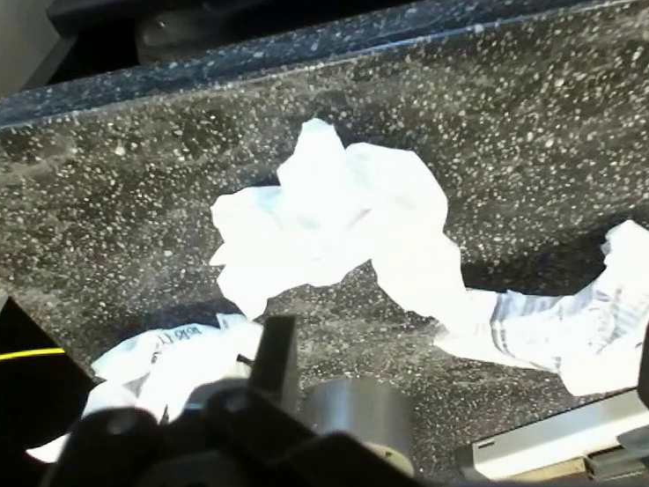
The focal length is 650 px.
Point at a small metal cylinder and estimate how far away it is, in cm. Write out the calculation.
Position in the image: (360, 417)
Edges: (309, 389), (413, 435)
Size in pixels = √((413 - 309)² + (435 - 389)²) = 114 px
Physical size ≈ 8.1 cm
Depth = focal length · physical size / size in pixels = 650 · 8.1 / 114 = 46.2 cm
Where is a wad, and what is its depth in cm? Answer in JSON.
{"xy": [328, 219], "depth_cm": 31.7}
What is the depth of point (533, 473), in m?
0.47
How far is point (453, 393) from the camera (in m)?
0.46
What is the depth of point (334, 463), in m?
0.09
